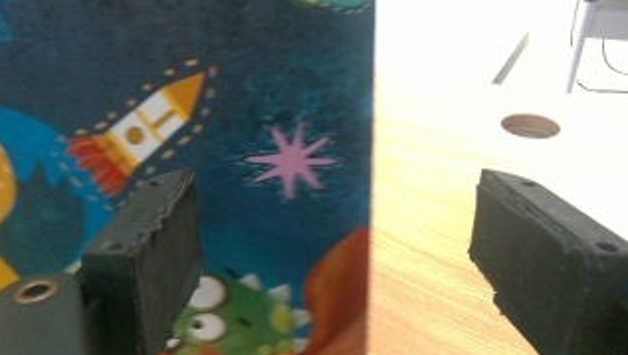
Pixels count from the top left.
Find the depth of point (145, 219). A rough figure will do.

~7 centimeters

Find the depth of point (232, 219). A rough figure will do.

~13 centimeters

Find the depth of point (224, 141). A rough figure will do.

~12 centimeters

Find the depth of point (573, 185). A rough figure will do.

~33 centimeters

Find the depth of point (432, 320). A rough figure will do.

~24 centimeters

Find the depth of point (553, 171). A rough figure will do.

~34 centimeters

